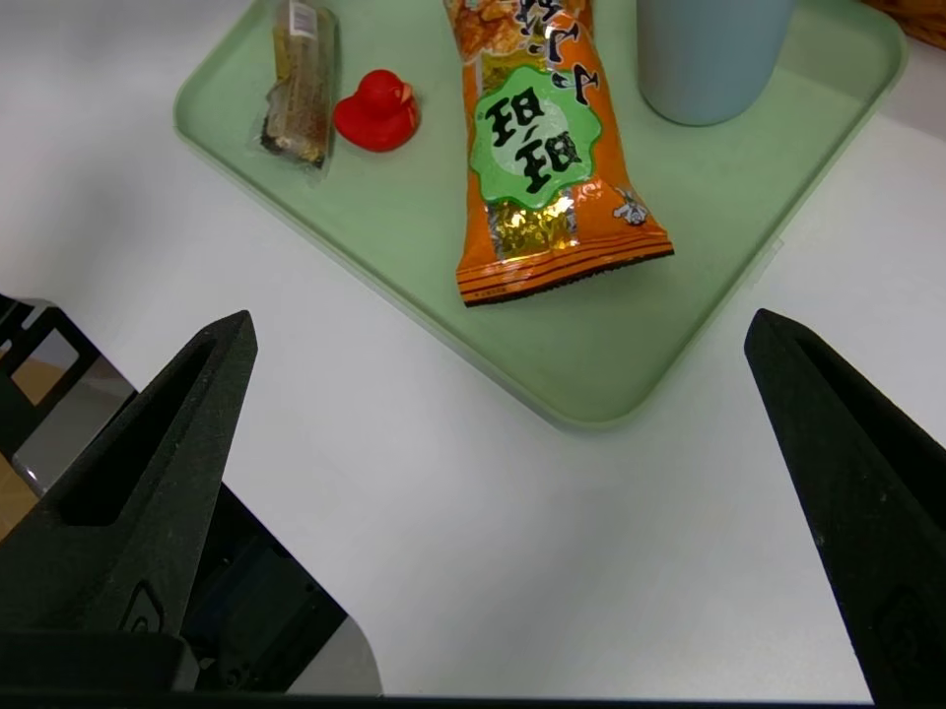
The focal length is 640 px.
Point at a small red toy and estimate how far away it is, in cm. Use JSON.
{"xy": [374, 114], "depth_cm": 37.4}
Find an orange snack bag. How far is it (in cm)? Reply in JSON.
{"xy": [563, 225], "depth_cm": 31.8}
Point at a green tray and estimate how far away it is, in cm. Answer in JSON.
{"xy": [580, 343], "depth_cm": 33.1}
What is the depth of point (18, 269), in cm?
46.0
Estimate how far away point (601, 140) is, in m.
0.315
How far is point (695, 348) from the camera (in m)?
0.317
